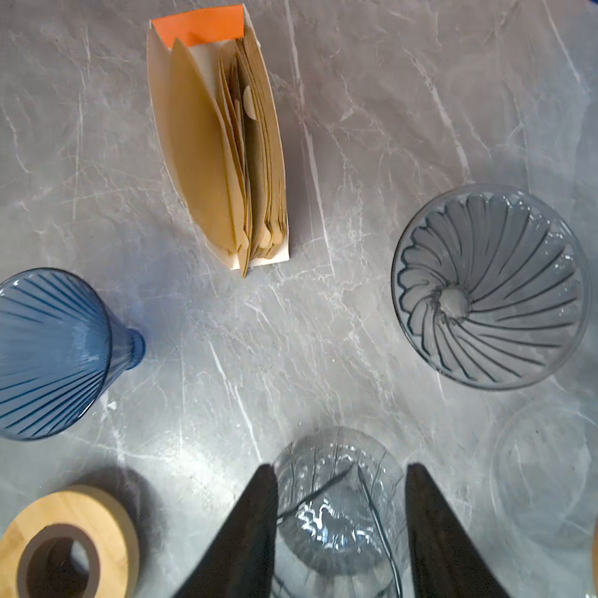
Operator: How far above or below the gripper's pointing line is the tape roll at (x=80, y=516) in the wrist camera image?
Robot: down: 153 mm
Operator: Depth reading at the tape roll at (x=80, y=516)?
Robot: 237 mm
Operator: Quick one: lateral offset from the jaws to the tape roll at (x=80, y=516)?
Robot: left: 185 mm
